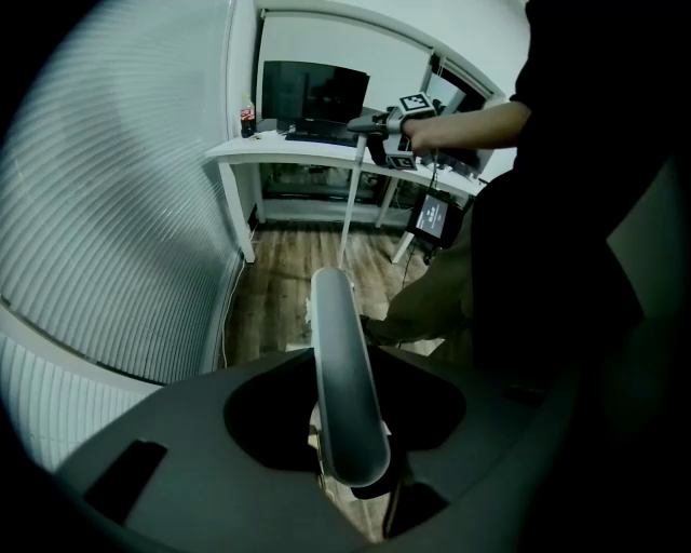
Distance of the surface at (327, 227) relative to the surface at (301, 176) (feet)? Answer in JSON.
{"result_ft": 2.6}
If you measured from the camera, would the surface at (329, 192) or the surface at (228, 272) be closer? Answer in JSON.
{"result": "surface at (228, 272)"}
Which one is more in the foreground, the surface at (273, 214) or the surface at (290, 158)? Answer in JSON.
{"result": "surface at (290, 158)"}
